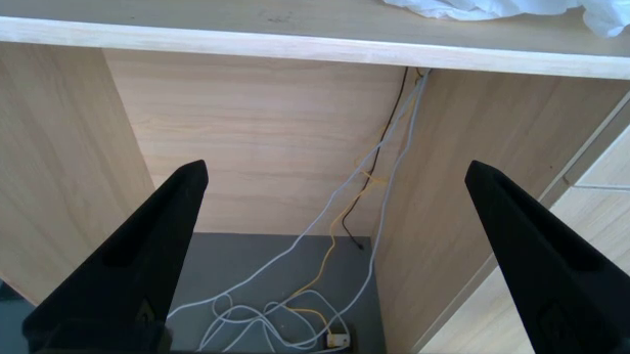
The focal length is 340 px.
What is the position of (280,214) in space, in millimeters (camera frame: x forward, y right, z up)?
(1177, -119, -133)

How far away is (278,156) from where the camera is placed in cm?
99.0

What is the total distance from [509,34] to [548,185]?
10.14 inches

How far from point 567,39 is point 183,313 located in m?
1.136

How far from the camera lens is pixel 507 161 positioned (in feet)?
1.651

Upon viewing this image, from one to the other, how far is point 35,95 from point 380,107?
0.716 metres

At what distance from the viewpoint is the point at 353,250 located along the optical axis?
4.010 ft

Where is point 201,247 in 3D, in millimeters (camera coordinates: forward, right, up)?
(1206, -404, -253)

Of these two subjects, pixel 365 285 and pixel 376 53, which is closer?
pixel 376 53

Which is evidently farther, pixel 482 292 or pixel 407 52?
pixel 482 292

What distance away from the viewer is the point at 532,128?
457 mm

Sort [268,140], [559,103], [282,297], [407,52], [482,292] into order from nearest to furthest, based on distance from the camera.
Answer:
[407,52]
[559,103]
[482,292]
[268,140]
[282,297]

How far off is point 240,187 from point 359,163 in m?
0.383

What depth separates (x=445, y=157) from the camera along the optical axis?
0.698 metres

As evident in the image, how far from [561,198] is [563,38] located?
23.5cm

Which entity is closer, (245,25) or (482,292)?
(245,25)

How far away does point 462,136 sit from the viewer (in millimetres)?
633

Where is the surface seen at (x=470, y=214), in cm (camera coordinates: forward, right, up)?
(59.4, 27.4, -6.7)

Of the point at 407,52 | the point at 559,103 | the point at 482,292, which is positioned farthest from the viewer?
the point at 482,292

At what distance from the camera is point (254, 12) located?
245mm

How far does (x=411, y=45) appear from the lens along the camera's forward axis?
21.8 cm

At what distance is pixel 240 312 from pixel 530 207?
1.088 m

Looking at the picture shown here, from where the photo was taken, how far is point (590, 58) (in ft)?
0.733
